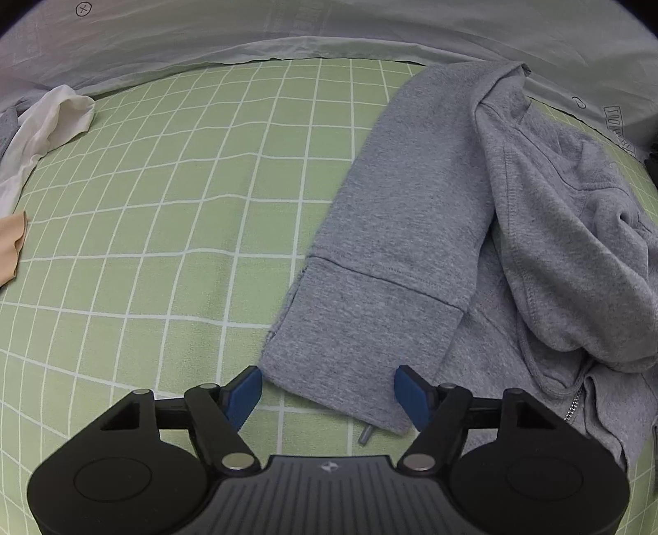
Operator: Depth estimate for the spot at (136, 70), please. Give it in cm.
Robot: 29cm
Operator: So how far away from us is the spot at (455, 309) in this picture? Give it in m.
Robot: 0.16m
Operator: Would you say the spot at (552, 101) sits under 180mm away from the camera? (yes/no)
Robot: no
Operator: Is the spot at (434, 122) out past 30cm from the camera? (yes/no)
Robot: no
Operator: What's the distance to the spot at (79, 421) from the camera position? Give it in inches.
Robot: 6in
